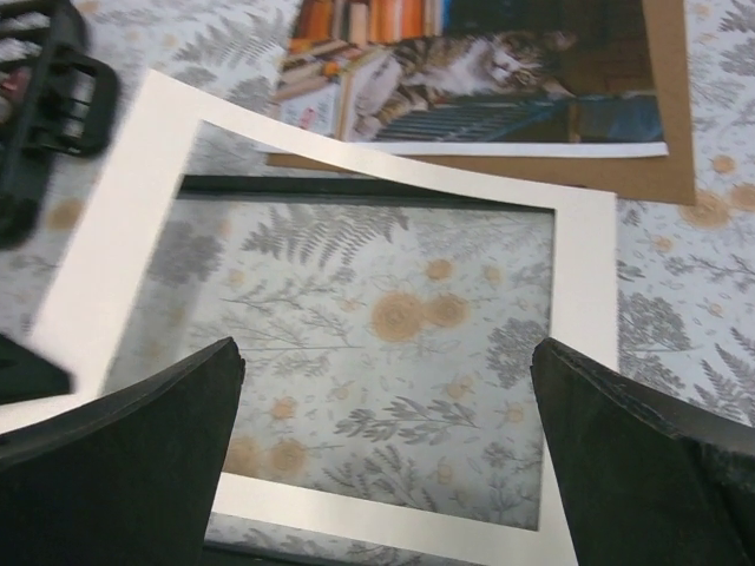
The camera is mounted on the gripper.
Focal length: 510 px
### Is the target, the brown board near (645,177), left or right of where the fingers are?
right

### Is the separation between the patterned cloth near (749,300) and the tool tip below 24 inches? (yes/no)
yes

### If the hand keeps moving straight where it points, how far until the fingertips are level with the brown board?
11.4 inches

